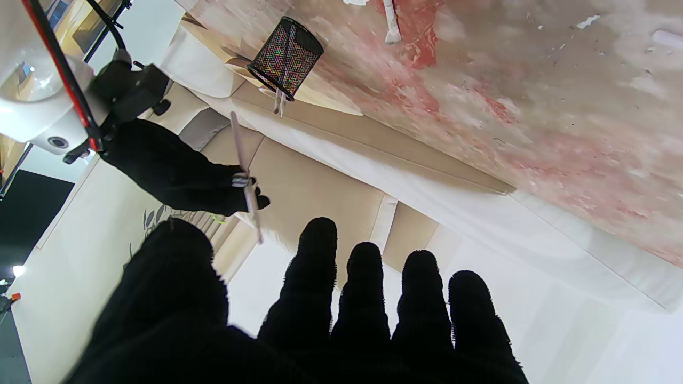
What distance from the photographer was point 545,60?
221 millimetres

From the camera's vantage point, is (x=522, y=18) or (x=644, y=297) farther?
(x=644, y=297)

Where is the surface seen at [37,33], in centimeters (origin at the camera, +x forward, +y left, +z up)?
(21.3, 23.1, 12.2)

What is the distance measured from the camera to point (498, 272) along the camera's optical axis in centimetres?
49.4

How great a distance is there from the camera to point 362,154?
61.5cm

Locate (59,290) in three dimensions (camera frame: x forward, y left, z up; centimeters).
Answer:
(87.3, 87.1, -28.7)

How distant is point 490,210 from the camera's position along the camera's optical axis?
1.744ft

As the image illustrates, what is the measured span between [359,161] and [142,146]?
1.327 feet

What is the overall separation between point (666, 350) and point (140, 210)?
1.149 metres

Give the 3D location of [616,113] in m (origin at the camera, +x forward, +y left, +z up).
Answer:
(0.227, -0.214, 0.065)

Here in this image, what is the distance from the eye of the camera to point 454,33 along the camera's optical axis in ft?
0.835

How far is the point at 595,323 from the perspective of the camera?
1.382 ft

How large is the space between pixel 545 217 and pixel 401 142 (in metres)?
0.293

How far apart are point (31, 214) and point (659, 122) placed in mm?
4226

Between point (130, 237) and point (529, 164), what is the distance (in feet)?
3.218

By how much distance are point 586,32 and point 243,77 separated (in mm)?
902

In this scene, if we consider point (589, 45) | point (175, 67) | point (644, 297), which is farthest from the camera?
point (175, 67)

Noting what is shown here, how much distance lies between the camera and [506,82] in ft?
0.898

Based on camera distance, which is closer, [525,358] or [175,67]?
[525,358]

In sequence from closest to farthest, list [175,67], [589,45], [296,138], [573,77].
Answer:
[589,45], [573,77], [296,138], [175,67]

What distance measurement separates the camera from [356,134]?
0.641 meters

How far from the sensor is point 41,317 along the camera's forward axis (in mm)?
871

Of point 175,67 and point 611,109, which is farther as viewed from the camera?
point 175,67
